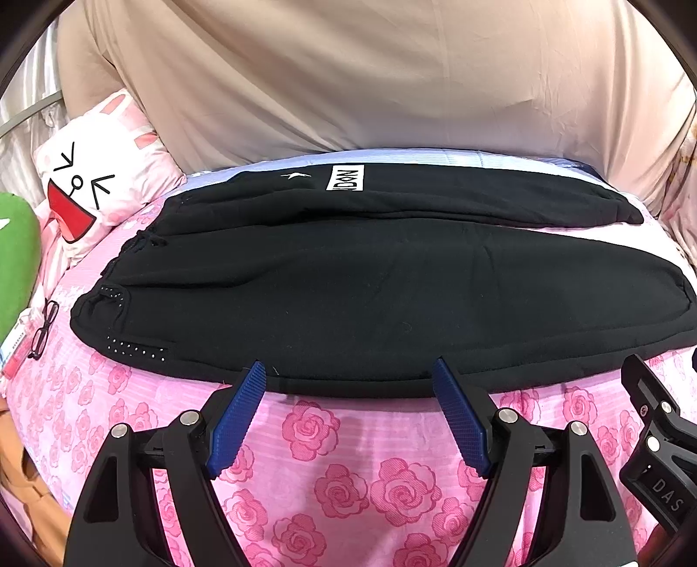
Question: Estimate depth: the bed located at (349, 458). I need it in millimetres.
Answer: 135 mm

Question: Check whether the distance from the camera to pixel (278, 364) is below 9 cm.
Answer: no

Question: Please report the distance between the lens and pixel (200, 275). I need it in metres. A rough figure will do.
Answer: 0.22 m

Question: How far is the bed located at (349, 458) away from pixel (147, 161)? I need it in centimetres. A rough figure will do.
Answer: 68 cm

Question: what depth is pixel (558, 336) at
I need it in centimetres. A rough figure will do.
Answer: 15 cm

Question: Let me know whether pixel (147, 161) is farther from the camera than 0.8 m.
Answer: no

